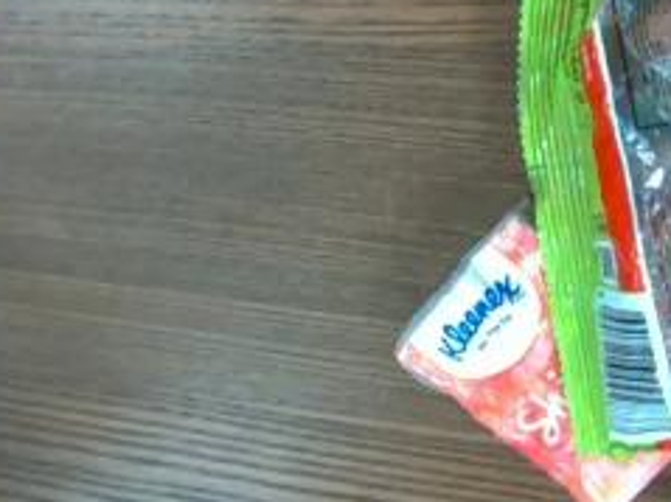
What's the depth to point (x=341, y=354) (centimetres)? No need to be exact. 29cm
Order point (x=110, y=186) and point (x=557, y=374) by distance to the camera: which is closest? Point (x=557, y=374)
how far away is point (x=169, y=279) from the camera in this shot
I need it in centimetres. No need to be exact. 30cm
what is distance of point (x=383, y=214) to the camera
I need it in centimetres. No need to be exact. 27cm
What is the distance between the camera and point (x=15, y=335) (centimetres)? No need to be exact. 33cm
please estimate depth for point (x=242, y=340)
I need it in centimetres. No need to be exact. 30cm
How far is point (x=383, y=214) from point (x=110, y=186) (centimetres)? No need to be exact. 9cm
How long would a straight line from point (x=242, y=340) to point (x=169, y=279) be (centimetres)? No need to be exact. 3cm
